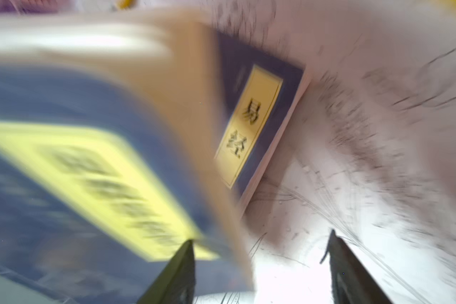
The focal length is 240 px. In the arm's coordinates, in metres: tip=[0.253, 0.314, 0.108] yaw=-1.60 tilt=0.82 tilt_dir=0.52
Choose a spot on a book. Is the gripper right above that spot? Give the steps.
Book: at (79, 118)
Where the gripper would land: (326, 212)
Gap right in the image ~ -0.020 m
Gap up in the image ~ 0.043 m
Image right, in the arm's axes = (cos(yaw), sin(yaw)) = (cos(-1.60), sin(-1.60)) = (-0.029, -1.000)
Image up, in the arm's axes = (-sin(yaw), cos(yaw)) = (1.000, -0.029)
Move = gap right * image right + gap up * image up = -0.020 * (-0.029, -1.000) + 0.043 * (1.000, -0.029) = (0.044, 0.019) m
New position = tip + move = (0.253, 0.314) + (0.044, 0.019) = (0.297, 0.333) m
Length of the move = sqrt(0.044**2 + 0.019**2) = 0.048 m
Lined up (within 0.02 m)? 0.048 >= 0.02, so no
